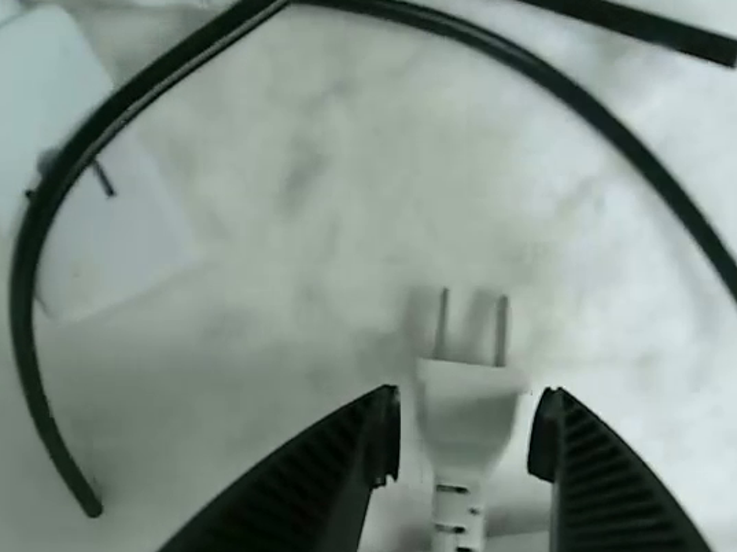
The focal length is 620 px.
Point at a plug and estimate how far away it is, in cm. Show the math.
Pixel: (467, 401)
Endpoints: (419, 426), (509, 436)
Apparent size = √((509 - 419)² + (436 - 426)²) = 91 px
Real size ≈ 2.1 cm
Depth = focal length · real size / apparent size = 620 · 2.1 / 91 = 14.3 cm
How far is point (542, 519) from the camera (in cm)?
16.1
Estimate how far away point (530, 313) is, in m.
0.153
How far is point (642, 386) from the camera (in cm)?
15.8
